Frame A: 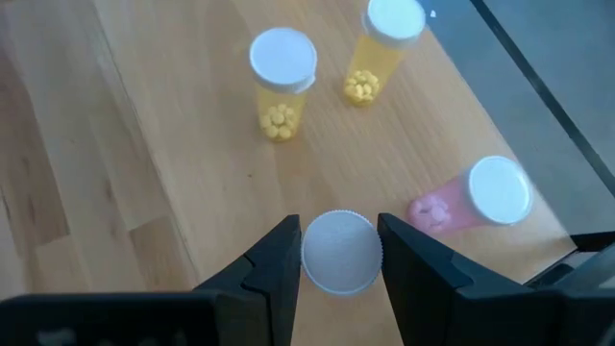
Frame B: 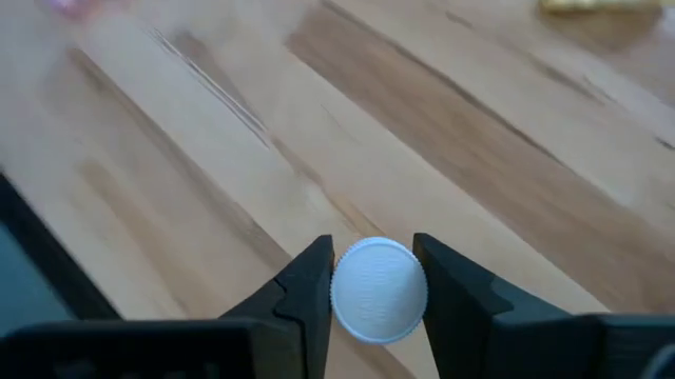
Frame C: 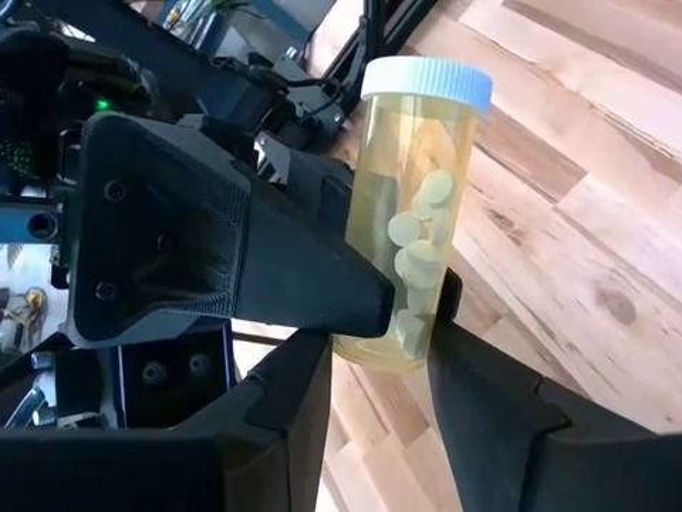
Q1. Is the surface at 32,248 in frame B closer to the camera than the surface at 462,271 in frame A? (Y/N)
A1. N

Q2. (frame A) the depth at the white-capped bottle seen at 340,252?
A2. 3.8 inches

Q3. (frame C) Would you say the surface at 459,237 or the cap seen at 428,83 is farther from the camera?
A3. the surface at 459,237

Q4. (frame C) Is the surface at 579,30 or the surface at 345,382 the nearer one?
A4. the surface at 579,30

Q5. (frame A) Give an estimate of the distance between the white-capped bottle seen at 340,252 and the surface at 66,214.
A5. 11.8 inches

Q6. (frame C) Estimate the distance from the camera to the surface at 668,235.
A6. 13.8 inches

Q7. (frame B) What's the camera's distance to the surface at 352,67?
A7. 7.8 inches

